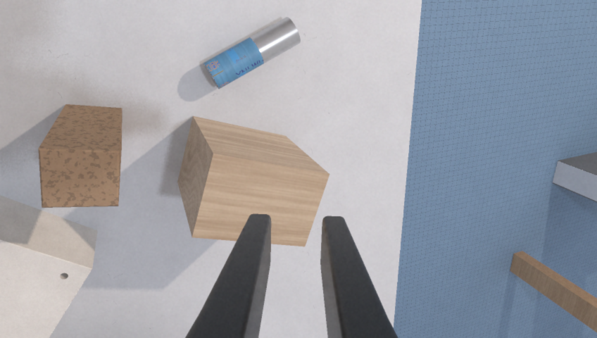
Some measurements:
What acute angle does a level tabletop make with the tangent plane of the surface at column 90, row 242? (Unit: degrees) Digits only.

90

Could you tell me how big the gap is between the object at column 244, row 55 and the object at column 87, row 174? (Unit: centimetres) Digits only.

6.5

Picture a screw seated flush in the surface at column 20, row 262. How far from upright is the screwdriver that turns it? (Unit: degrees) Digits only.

0

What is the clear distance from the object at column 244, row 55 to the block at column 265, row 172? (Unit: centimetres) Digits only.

2.6

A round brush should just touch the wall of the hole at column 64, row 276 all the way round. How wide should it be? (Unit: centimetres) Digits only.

0.5

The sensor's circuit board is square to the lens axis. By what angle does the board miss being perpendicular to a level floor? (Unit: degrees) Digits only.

59

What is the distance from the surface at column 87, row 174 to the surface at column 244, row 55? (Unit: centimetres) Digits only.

13.4

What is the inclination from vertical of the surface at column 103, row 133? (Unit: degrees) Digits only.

0

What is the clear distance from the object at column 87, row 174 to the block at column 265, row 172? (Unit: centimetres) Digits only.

4.4

